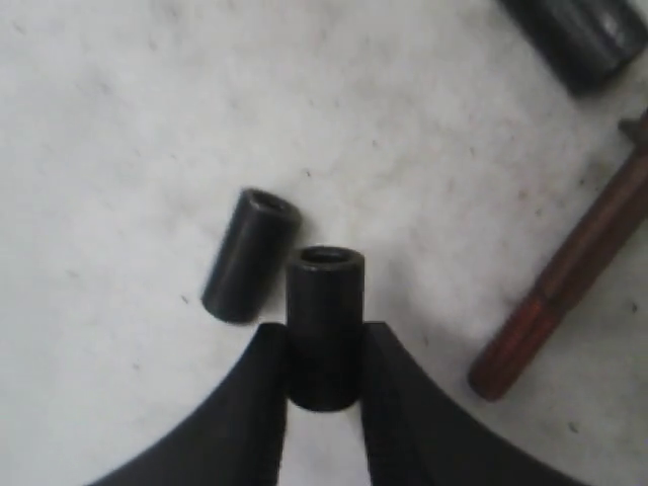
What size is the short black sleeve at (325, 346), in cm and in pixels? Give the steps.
Real span ≈ 3.7 cm
Edge pixels: (325, 246), (325, 411)
Apparent span = 411 − 246 = 165 px
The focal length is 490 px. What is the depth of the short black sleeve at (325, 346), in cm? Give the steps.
Depth = focal length × real span ÷ apparent span = 490 × 3.7 ÷ 165 = 11.0 cm
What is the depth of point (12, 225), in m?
0.184
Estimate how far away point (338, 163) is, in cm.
13.5
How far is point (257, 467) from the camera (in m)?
0.069
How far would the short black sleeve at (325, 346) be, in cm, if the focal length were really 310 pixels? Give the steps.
Depth = focal length × real span ÷ apparent span = 310 × 3.7 ÷ 165 = 7.0 cm
